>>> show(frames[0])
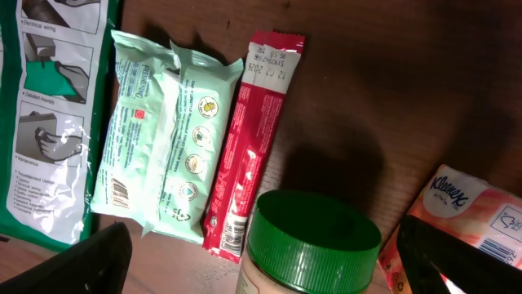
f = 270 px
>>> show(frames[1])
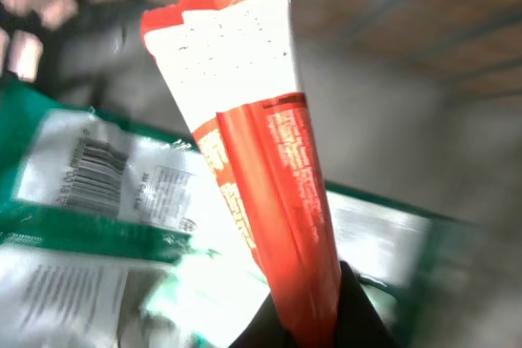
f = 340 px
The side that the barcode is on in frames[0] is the left.
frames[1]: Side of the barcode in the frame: left.
